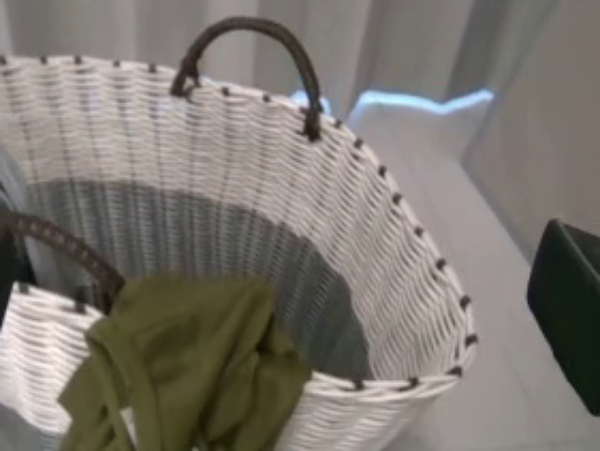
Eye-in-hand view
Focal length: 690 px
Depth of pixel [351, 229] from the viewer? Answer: Looking through the camera, pixel [351, 229] is about 63.5 cm away.
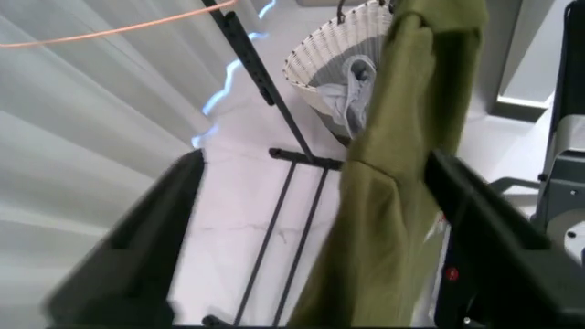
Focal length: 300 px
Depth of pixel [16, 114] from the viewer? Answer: Looking through the camera, pixel [16, 114] is about 80.9 cm away.
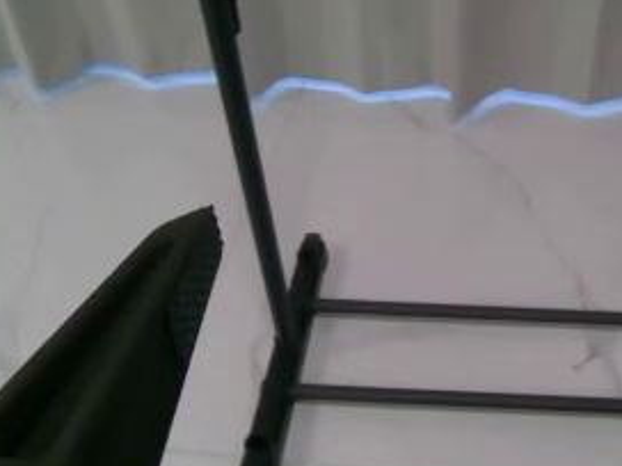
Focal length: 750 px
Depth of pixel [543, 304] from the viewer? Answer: Looking through the camera, pixel [543, 304] is about 98.6 cm away.
